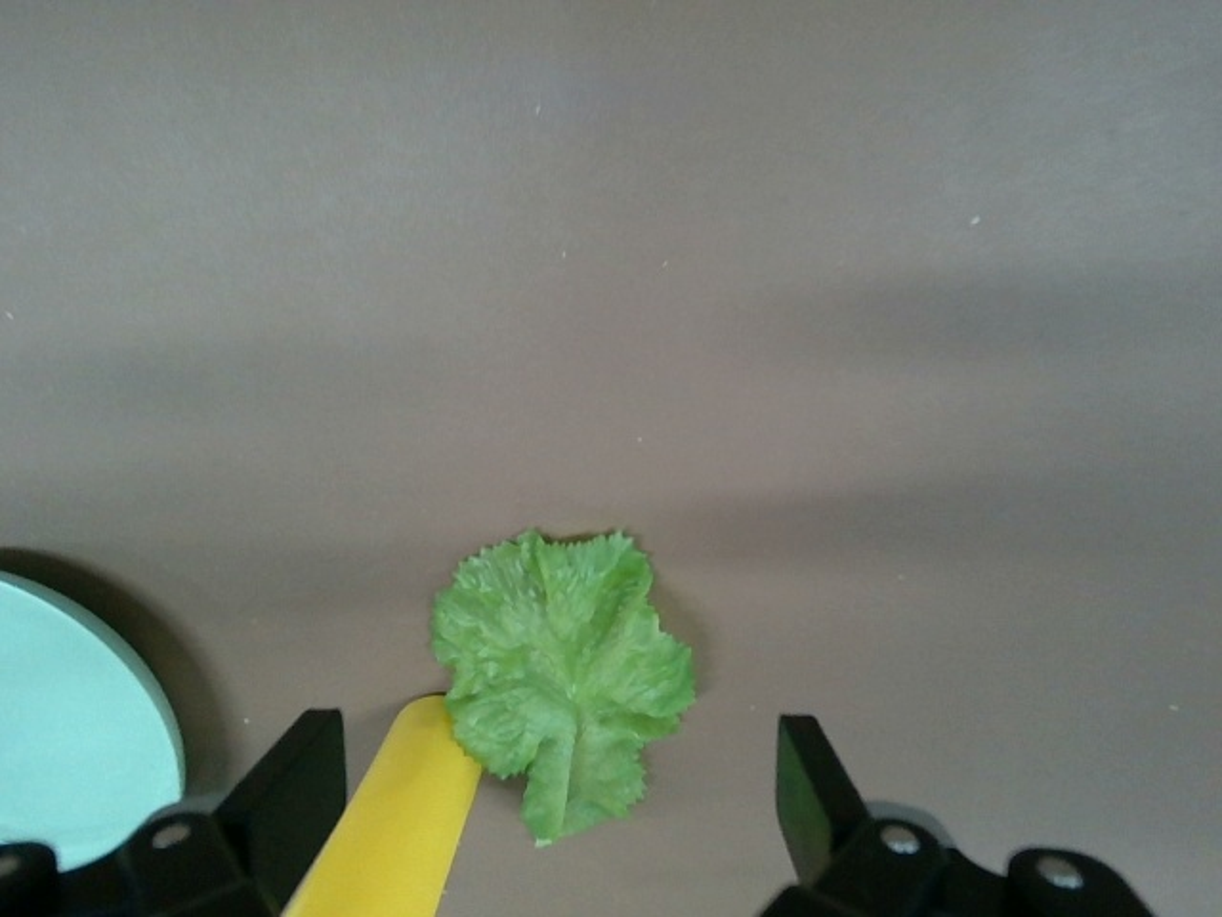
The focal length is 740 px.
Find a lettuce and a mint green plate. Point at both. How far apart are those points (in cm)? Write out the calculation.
Lettuce: pixel (569, 679), depth: about 33.3 cm
Mint green plate: pixel (90, 740), depth: about 36.6 cm
Gap in the image plane: about 24.6 cm
Depth gap = 36.6 - 33.3 = 3.3 cm
Straight-line distance = sqrt(gap in the image plane^2 + depth gap^2) = sqrt(24.6^2 + 3.3^2) = 24.8 cm
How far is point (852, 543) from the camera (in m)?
0.323
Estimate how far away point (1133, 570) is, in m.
0.321
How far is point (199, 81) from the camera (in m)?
0.282
